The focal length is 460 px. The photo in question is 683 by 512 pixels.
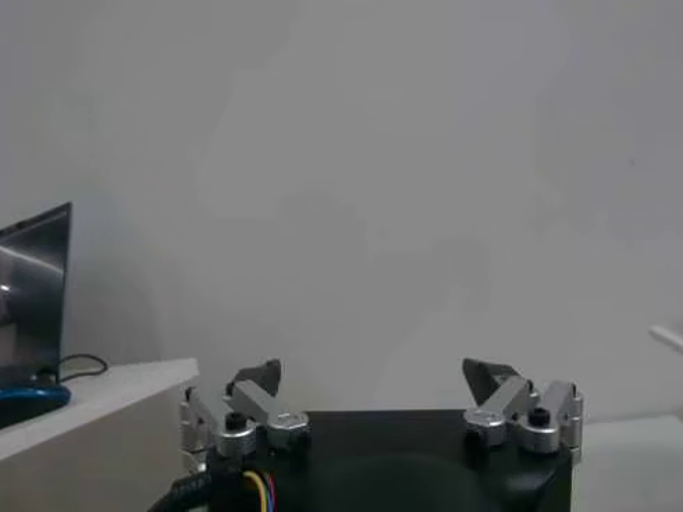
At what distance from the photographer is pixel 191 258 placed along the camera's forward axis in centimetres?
76.4

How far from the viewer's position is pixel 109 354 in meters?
0.83

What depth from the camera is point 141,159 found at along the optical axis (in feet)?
2.55

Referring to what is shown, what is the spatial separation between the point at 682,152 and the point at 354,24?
0.46 metres

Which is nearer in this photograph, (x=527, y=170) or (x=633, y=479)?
(x=633, y=479)

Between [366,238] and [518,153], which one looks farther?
[366,238]

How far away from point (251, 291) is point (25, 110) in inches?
21.63

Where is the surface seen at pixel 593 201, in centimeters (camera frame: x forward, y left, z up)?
(58.5, -32.7, 7.1)

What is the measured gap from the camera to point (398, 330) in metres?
0.67

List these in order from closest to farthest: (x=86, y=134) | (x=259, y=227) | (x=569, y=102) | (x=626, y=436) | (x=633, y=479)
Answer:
(x=633, y=479) → (x=626, y=436) → (x=569, y=102) → (x=259, y=227) → (x=86, y=134)

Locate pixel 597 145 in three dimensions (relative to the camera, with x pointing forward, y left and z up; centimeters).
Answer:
(57.8, -32.8, 14.1)

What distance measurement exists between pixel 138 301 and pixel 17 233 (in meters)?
0.23

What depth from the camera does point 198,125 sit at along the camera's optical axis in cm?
74.0

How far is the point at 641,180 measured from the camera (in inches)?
22.31

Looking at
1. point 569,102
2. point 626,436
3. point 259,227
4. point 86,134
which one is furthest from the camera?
point 86,134

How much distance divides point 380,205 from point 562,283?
27.0 cm

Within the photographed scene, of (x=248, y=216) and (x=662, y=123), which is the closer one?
(x=662, y=123)

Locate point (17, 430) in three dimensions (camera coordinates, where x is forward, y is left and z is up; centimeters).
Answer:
(38.1, 27.1, -14.6)

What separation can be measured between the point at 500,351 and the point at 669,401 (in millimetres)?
218

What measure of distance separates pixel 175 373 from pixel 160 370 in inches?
1.20

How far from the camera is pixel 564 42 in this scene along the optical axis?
578 millimetres

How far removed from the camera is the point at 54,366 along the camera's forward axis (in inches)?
27.73

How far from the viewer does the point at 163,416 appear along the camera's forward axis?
2.635 feet
